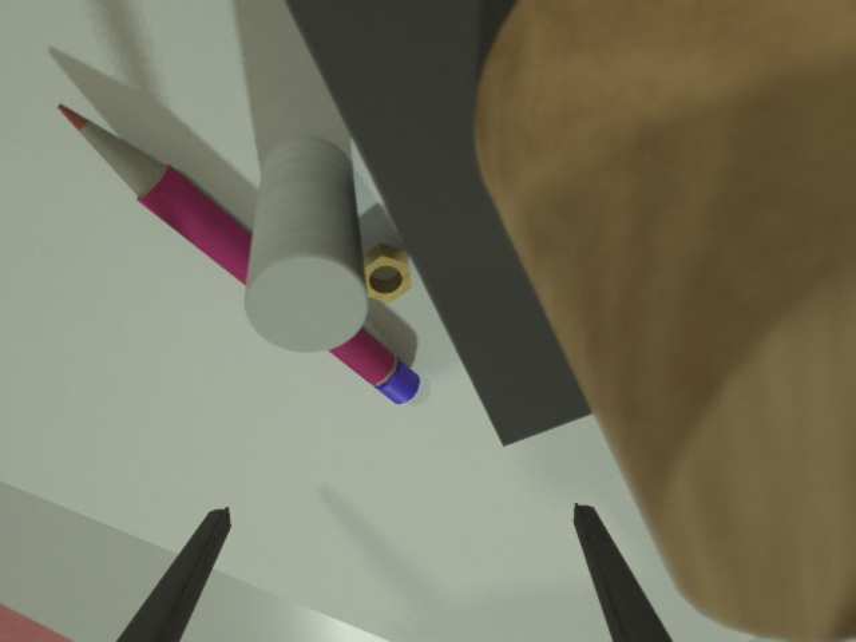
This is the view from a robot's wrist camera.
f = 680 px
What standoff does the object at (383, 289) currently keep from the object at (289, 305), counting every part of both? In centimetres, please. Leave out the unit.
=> 1.1
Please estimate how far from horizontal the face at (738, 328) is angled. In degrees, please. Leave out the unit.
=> 90
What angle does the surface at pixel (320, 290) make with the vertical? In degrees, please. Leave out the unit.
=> 90
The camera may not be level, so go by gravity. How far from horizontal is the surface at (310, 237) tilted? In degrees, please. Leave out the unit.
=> 90
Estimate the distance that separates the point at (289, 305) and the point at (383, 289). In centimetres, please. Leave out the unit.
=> 4.6
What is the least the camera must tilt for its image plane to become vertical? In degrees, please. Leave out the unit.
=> 52
